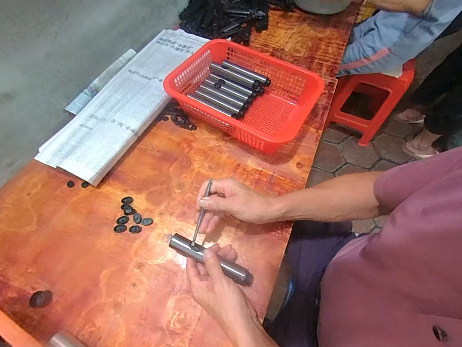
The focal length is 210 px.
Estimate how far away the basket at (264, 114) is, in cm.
55.1
